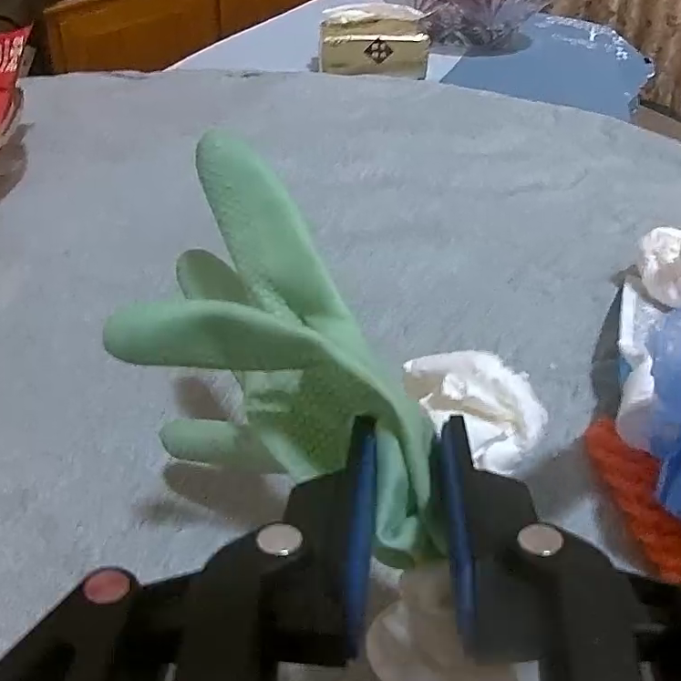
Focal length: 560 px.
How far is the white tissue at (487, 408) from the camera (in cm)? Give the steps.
True size ≈ 5.1 cm
Edge pixels: (429, 356), (532, 449)
Size in pixels = √((532 − 429)² + (449 − 356)²) = 139 px
Depth = focal length × true size ÷ size in pixels = 560 × 5.1 ÷ 139 = 20.5 cm
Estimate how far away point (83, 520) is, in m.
0.190
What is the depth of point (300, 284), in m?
0.131
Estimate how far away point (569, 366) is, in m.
0.269
